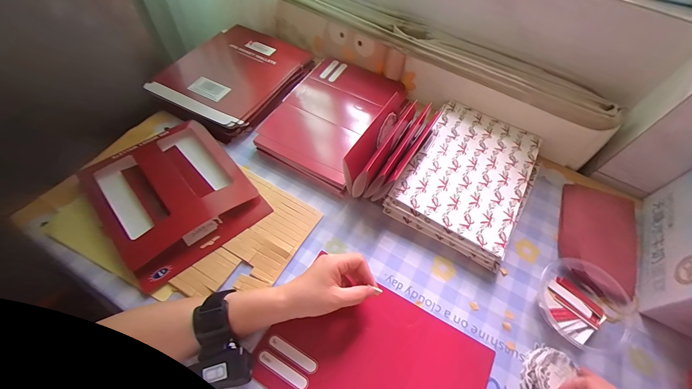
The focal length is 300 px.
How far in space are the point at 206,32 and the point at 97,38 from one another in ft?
0.836

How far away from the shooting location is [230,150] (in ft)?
1.684

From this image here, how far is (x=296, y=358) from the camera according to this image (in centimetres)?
36.4

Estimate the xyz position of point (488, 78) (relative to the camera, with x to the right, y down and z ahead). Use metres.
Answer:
(0.244, -0.199, 0.522)

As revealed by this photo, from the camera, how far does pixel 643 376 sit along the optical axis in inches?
14.97

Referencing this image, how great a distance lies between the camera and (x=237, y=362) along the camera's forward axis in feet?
1.025

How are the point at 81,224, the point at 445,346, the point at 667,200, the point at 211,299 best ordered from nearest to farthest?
the point at 211,299 → the point at 445,346 → the point at 81,224 → the point at 667,200

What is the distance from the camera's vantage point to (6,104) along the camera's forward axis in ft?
2.188

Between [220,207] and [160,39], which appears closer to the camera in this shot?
[220,207]

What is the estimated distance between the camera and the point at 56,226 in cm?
41.7

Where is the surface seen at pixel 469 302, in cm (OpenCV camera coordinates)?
(16.9, 14.8, 41.7)

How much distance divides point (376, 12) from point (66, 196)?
0.591 metres

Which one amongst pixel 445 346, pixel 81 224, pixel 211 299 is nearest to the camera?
pixel 211 299

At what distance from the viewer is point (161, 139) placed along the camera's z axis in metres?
0.487

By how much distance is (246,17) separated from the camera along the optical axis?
65.7 cm

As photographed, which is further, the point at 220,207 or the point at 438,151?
the point at 438,151

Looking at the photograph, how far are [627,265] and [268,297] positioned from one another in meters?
0.499

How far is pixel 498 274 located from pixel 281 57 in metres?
0.559

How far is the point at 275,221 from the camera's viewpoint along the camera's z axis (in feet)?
1.476

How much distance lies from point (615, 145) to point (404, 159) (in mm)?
366

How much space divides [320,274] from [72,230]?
35.9 cm

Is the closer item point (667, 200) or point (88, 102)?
point (667, 200)

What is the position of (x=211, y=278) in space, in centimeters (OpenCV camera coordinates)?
(-17.8, 11.0, 40.2)
